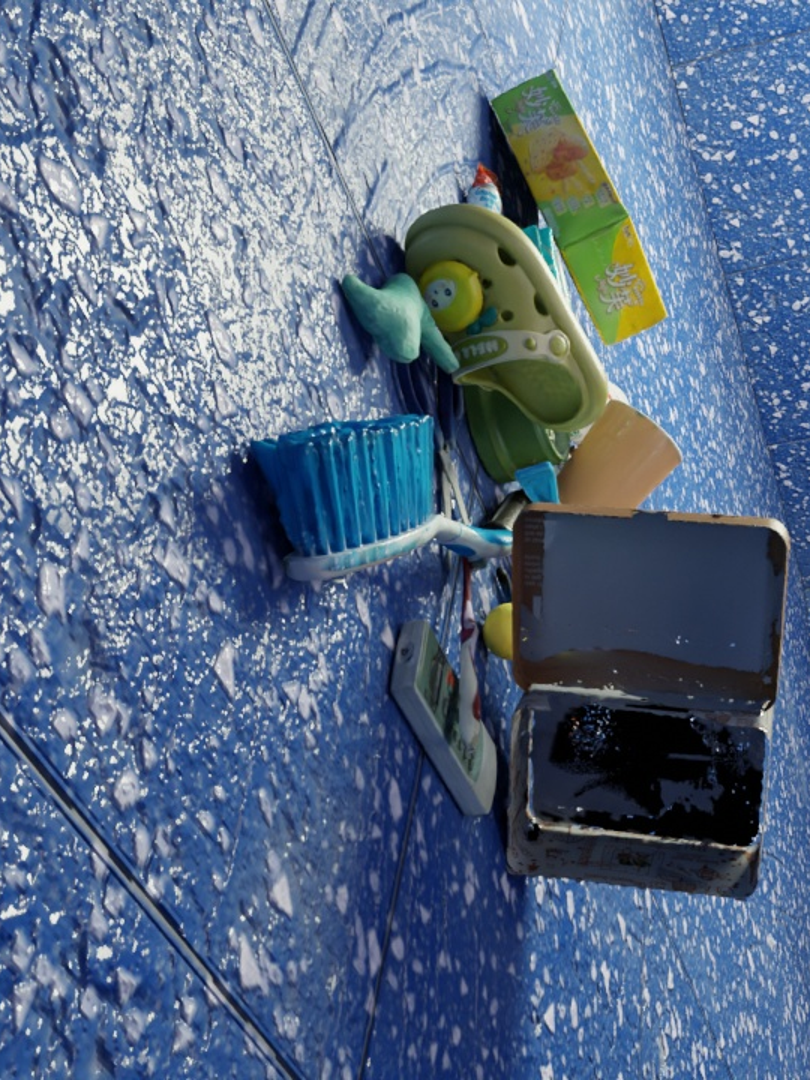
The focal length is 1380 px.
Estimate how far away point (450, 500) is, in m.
0.942
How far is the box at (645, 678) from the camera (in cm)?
91.8
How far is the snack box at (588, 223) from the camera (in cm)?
128.4
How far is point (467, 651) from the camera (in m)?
0.868
